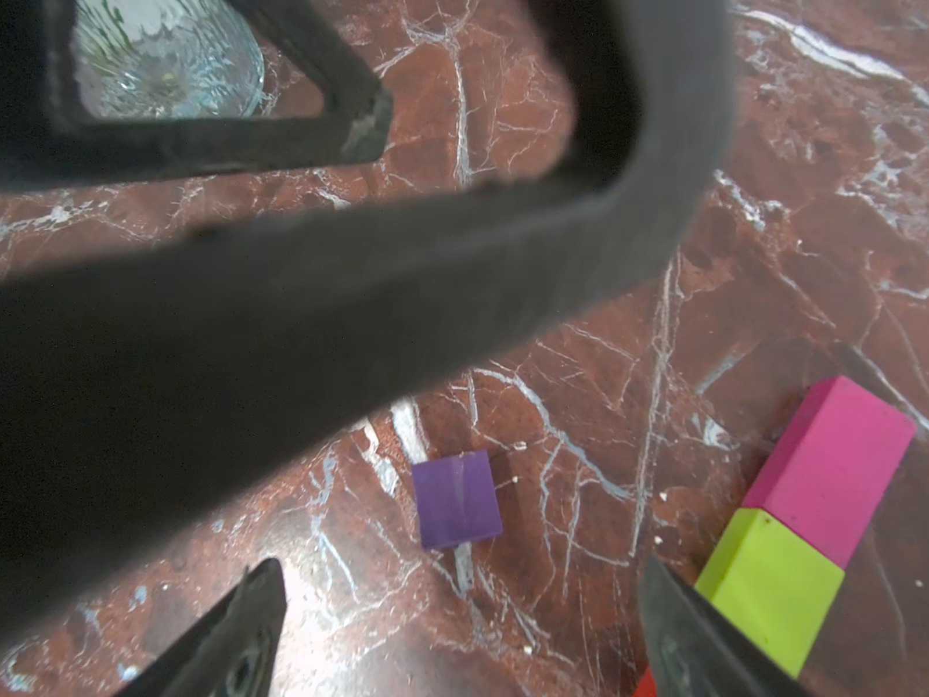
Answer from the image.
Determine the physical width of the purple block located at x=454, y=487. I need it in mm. About 29 millimeters.
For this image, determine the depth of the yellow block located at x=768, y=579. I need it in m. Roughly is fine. About 0.13 meters from the camera.
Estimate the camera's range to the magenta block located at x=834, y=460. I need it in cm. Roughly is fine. Somewhere near 14 centimeters.
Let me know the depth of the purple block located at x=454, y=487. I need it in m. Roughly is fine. About 0.15 meters.
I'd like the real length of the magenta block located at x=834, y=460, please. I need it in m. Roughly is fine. Roughly 0.06 meters at its longest.
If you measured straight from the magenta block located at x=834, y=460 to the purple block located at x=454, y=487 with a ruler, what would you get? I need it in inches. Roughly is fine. Estimated: 5 inches.
